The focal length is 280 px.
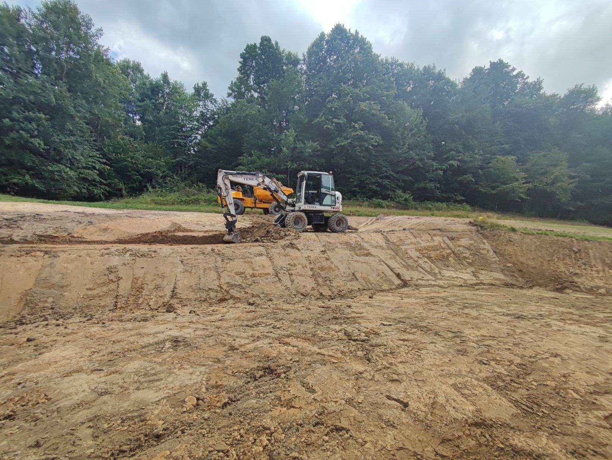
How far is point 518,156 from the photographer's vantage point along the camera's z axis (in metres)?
33.5

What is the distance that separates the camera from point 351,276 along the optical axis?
7.71 m

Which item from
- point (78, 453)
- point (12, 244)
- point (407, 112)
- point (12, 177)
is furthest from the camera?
point (407, 112)

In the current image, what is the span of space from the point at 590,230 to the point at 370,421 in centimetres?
1823

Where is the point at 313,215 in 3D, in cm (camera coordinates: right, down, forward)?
(32, -61, 1205)

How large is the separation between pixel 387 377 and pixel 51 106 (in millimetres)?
26535

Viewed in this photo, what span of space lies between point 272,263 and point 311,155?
64.2 ft

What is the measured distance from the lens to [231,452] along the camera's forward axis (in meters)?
2.12

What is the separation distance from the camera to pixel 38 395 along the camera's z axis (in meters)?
2.71

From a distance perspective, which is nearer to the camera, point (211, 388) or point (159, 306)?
point (211, 388)

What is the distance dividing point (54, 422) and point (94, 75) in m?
28.9

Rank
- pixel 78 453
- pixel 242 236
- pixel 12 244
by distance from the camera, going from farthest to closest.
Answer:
pixel 242 236 → pixel 12 244 → pixel 78 453

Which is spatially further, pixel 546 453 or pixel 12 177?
pixel 12 177

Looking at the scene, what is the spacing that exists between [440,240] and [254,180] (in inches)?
279

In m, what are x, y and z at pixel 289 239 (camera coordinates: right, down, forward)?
(-0.53, 0.30, 8.91)

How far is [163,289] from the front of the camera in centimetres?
593

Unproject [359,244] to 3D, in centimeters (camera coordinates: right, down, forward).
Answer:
(172, 46, 913)

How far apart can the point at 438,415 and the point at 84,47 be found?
105 feet

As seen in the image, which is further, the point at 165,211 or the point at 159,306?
the point at 165,211

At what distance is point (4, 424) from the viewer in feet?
7.72

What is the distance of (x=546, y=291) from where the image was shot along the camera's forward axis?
26.6 feet

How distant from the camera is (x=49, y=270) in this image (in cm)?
559

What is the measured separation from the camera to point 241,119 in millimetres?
27875
